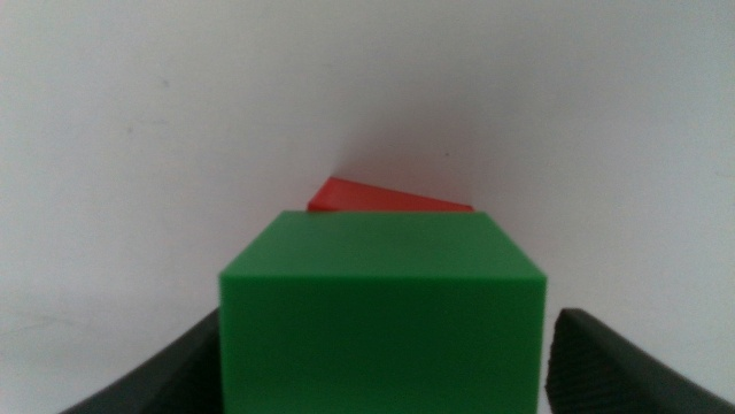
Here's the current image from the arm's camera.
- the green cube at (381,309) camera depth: 8.8 centimetres.
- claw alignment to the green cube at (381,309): 0.3 centimetres left, 2.5 centimetres up.
